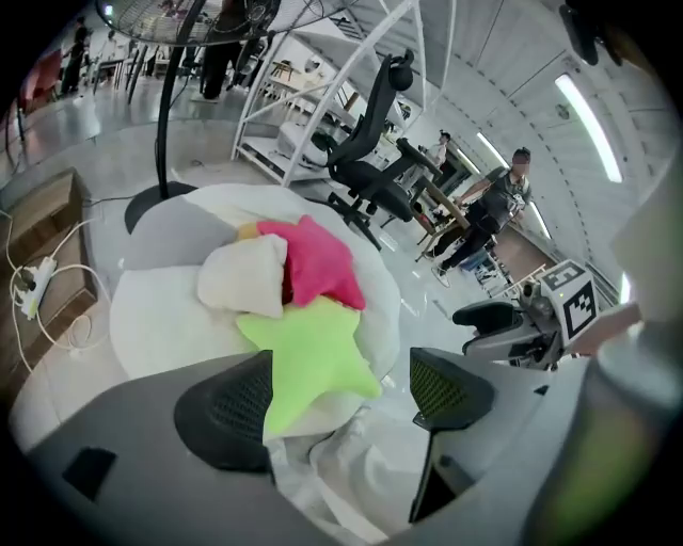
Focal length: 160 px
What distance is the green star at column 315, row 358 from the camera at?
1. 6.4 in
2. 11.0 in
2
Figure out the depth difference between the spot at column 464, row 289 and the closer spot at column 280, row 330
1. 84.9 in
2. 164.0 in
3. 316.9 in
1
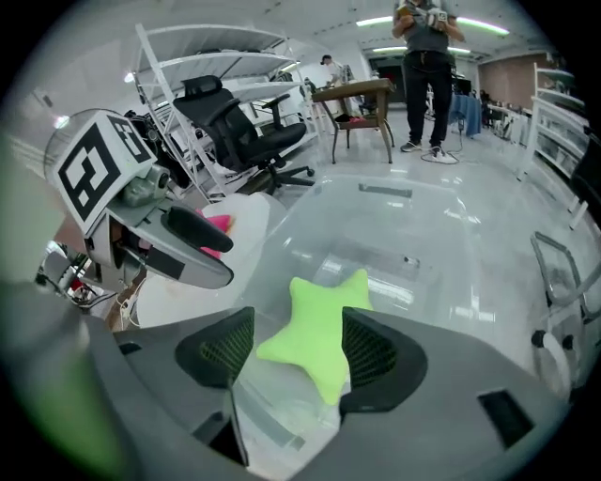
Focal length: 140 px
What distance is the spot at column 226, row 303 from the camera at?
1. 6.7 in
2. 13.4 in
2
Figure out the depth difference between the spot at column 210, row 202 and the closer spot at column 241, row 300
1. 102.7 in
2. 47.2 in
3. 223.7 in
2
